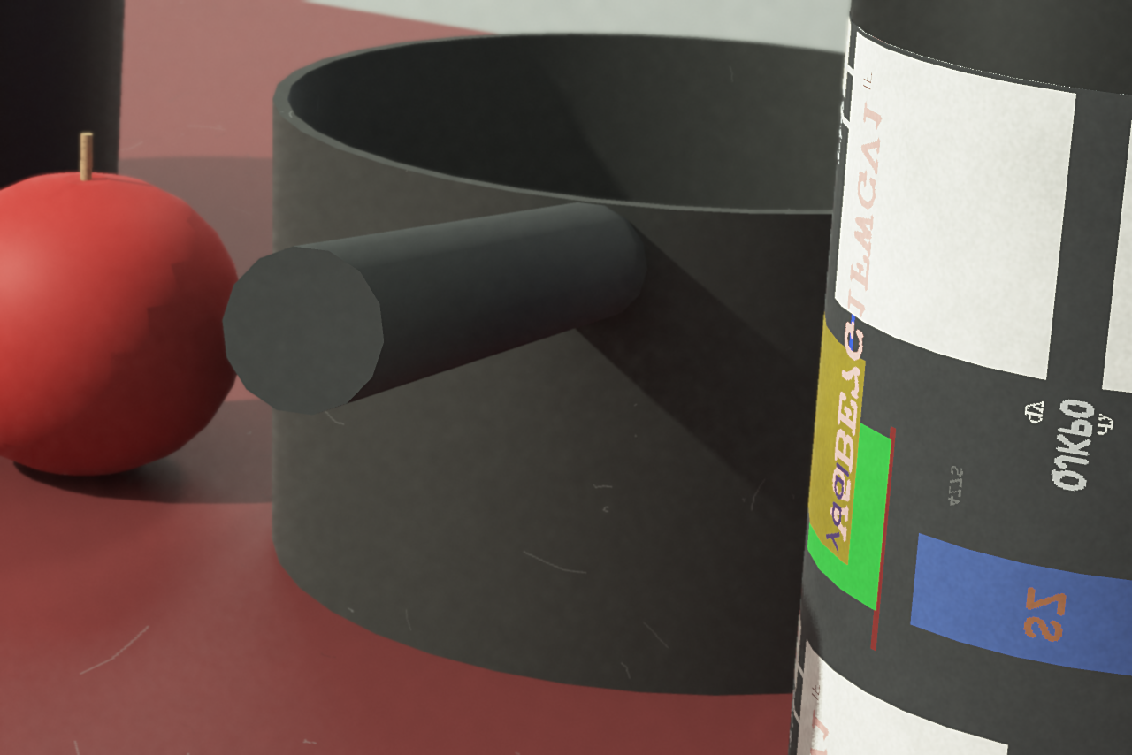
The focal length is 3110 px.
Who is nearer to the camera, the surface at (223, 408) or the pot at (581, 440)? Answer: the pot at (581, 440)
In this image, which is closer: the surface at (588, 130) or the surface at (287, 161)? Answer: the surface at (287, 161)
How far away does the surface at (681, 275) sit from the point where this was shot? Answer: approximately 56.4 cm
What distance separates the surface at (870, 277) from the camera? Answer: approximately 40.8 cm
What is the distance between the camera and the surface at (16, 292)? Answer: approximately 65.7 cm
Estimate depth: the surface at (348, 391). Answer: approximately 40.2 cm
what's the real distance the surface at (348, 391) to the pot at (581, 440) Answer: approximately 17.8 cm
